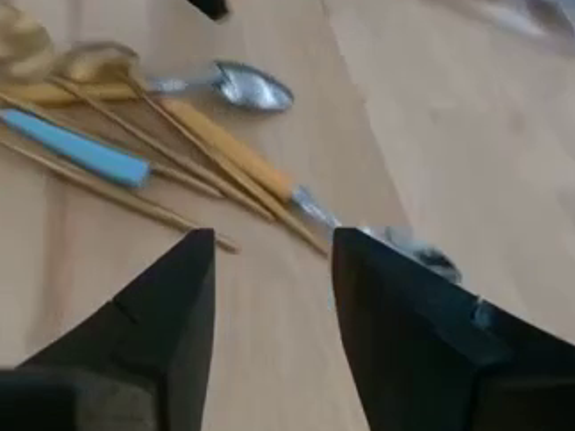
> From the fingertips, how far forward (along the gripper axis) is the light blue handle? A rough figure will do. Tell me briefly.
It's 19 cm.
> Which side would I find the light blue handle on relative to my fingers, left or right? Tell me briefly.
For the light blue handle, it's left.
